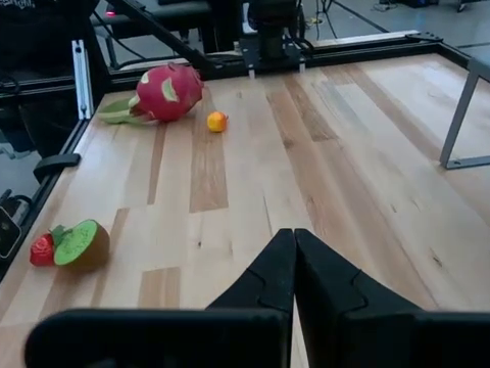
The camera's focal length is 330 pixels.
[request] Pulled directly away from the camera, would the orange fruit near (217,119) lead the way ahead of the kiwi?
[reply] Yes
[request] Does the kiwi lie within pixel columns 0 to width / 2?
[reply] Yes
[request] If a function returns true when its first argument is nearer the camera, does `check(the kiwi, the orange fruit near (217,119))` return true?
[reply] Yes
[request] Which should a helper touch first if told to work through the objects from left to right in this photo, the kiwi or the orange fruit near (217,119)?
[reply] The kiwi
